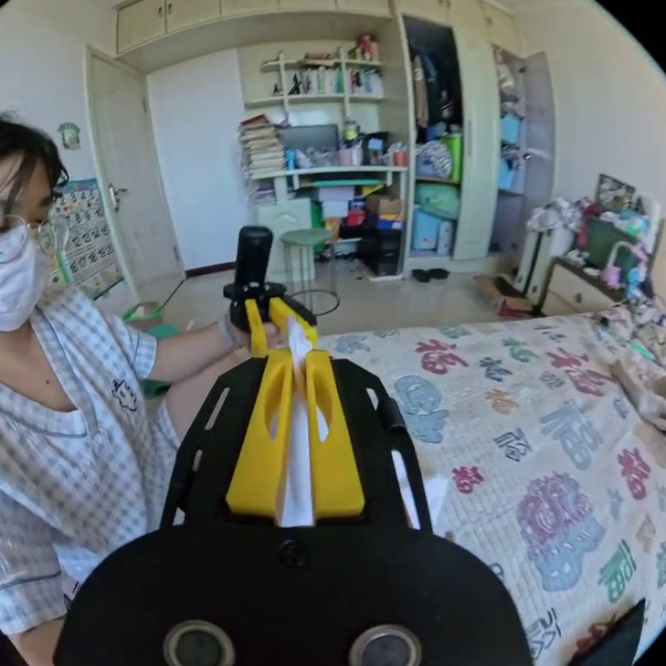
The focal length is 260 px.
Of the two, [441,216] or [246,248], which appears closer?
[246,248]

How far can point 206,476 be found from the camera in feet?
0.187

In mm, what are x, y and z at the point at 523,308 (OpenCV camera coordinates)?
(1213, -175, 1394)

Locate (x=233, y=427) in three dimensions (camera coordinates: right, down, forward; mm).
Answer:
(-31, 29, 73)

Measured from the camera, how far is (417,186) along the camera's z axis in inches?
67.61

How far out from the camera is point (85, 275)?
34.89 inches

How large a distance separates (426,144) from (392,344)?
5.810 ft

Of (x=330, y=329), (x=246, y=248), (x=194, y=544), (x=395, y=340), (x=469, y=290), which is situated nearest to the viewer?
(x=194, y=544)

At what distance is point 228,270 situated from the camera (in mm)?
2285

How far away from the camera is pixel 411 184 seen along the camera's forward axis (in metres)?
1.601

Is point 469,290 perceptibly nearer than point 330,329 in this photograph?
No

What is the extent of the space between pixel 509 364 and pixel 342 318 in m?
1.069

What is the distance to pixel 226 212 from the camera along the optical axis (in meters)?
1.952

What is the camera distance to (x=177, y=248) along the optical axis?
6.627 ft

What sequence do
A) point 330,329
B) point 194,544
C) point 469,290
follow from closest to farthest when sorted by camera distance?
point 194,544, point 330,329, point 469,290

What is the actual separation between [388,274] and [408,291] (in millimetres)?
245

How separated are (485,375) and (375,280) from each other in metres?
1.533

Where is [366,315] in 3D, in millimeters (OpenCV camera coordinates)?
(200, -104, 1514)

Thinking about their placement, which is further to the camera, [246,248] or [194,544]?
[246,248]

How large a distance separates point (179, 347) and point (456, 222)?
2.112 m

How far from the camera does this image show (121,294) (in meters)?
1.192

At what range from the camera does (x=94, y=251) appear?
0.946 metres

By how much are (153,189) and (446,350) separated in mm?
2251
